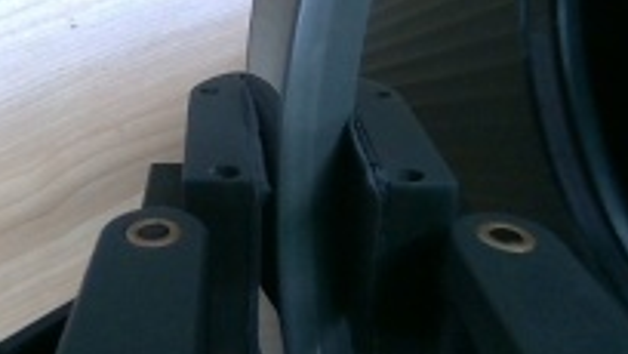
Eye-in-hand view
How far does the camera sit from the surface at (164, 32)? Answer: about 41.3 cm
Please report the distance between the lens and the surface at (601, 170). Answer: about 22.8 cm
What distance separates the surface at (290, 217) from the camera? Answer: about 9.0 cm
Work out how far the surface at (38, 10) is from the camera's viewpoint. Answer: about 38.0 cm
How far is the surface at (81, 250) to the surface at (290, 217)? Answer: about 33.9 cm
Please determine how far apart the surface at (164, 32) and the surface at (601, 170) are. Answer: about 27.7 cm
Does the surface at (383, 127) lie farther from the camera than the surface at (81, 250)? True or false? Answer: false
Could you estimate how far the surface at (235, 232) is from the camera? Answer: about 8.1 cm
